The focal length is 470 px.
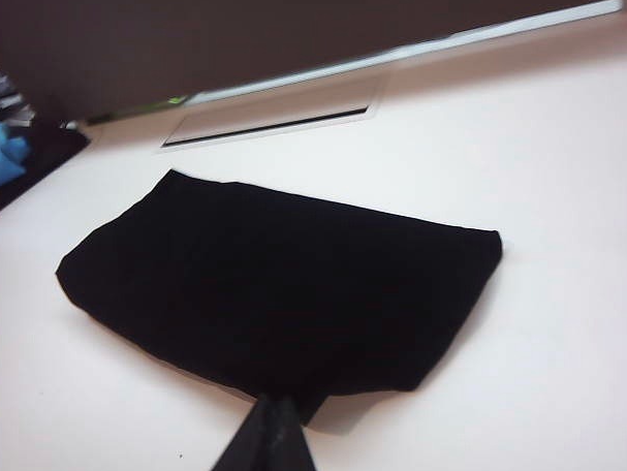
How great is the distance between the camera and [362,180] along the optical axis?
53.1cm

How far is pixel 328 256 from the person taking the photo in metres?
0.443

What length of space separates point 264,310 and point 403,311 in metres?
0.128

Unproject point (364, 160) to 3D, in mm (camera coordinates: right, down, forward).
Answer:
(60, -89, 557)

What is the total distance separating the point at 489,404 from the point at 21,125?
110.7cm

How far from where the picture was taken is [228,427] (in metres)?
0.364

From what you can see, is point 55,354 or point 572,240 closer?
point 572,240

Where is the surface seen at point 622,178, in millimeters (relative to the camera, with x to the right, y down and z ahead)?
(263, -49, 397)

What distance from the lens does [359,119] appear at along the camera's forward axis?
62.9 cm

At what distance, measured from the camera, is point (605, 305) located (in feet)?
1.061

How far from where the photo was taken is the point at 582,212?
1.271ft

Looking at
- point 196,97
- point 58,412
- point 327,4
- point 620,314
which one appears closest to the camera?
point 620,314

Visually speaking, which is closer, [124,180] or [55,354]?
[55,354]

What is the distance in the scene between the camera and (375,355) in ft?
1.137

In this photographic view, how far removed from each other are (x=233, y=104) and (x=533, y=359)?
0.662m

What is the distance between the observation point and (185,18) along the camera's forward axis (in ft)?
2.417

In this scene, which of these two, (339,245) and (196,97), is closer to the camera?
(339,245)

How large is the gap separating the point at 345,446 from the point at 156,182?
0.523 m

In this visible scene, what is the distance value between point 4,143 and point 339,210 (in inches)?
30.90

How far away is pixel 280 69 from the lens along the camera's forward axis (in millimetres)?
762

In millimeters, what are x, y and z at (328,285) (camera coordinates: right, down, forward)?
(14, 44, 414)

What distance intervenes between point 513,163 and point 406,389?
256 mm

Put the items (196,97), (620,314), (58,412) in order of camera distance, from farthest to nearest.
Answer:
(196,97), (58,412), (620,314)
